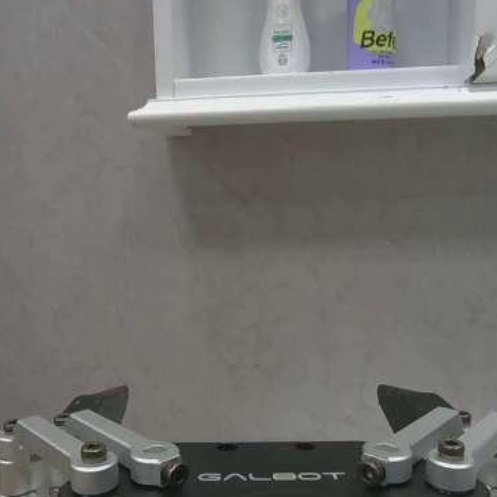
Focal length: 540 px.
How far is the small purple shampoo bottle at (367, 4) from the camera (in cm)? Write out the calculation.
Real size ≈ 4.1 cm
Edges: (348, 4), (394, 4)
Apparent size = 394 − 348 = 46 px
Distance = focal length × real size / apparent size = 540 × 4.1 / 46 = 48.1 cm
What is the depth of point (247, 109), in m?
0.460
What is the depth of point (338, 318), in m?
0.606
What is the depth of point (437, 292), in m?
0.584
